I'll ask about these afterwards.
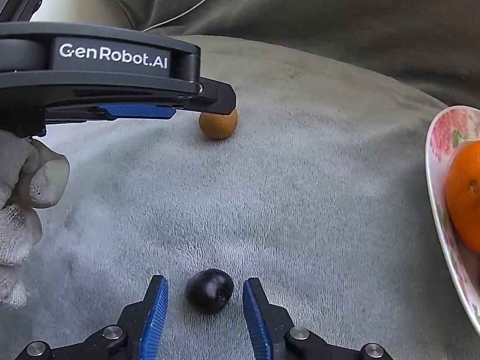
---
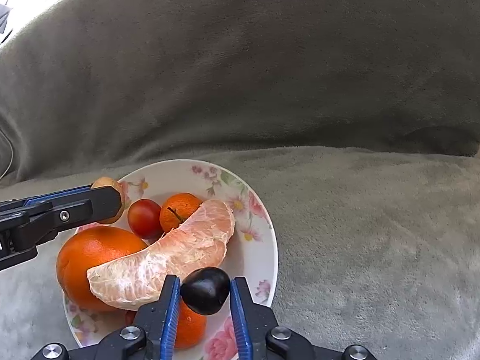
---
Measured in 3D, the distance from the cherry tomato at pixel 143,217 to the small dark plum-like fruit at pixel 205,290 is 4.3 inches.
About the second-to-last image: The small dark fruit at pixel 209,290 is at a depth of 4.8 inches.
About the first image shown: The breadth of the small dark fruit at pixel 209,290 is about 0.9 inches.
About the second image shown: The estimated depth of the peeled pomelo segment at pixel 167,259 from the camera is 5.8 inches.
